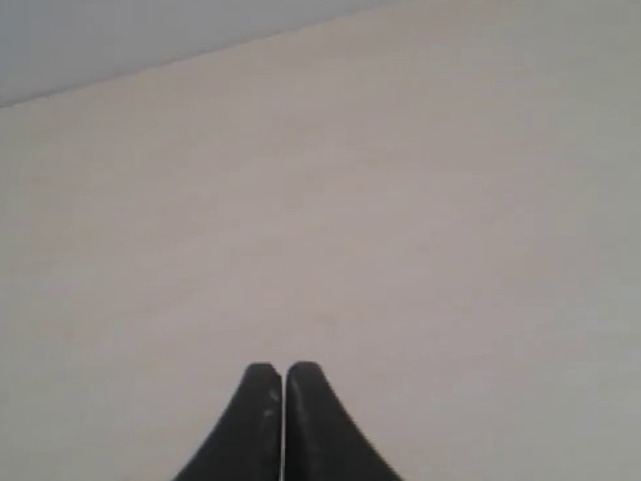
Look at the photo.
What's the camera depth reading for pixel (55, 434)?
325 millimetres
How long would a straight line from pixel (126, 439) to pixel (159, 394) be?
26 millimetres
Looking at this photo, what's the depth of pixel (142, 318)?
354 millimetres
